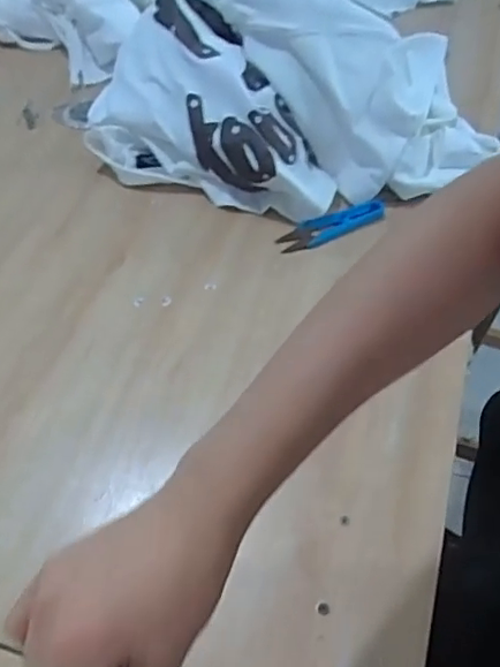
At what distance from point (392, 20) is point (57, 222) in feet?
1.958

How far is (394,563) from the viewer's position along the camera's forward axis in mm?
455

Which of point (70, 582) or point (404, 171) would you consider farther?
point (404, 171)

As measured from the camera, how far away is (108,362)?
1.965 feet

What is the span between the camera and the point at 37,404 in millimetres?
566

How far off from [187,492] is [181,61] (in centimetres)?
57.8

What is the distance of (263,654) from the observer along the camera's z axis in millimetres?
419

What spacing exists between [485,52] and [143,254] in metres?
0.734

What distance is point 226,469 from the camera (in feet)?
0.906

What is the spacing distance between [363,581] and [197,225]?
0.409 meters

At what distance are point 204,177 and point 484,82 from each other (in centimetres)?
67.2

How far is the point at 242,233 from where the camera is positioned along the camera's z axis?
689 mm

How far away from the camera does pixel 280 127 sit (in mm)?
693

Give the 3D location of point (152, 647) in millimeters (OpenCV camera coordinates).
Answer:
(-37, 120, 244)

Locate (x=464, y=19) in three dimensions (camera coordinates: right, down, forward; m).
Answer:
(0.324, -0.469, 0.997)

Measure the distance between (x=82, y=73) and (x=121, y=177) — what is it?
278mm

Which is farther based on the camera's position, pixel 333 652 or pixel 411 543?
pixel 411 543

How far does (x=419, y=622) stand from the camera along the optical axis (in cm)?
42.7

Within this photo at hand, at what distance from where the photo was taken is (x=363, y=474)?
19.54 inches

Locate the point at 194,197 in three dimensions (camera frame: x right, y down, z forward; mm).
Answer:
(-61, -149, 736)

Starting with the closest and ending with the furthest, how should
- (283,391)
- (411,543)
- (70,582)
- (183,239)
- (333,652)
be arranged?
(70,582)
(283,391)
(333,652)
(411,543)
(183,239)

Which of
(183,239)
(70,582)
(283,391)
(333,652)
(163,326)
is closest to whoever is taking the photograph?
(70,582)

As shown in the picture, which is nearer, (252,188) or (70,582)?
(70,582)
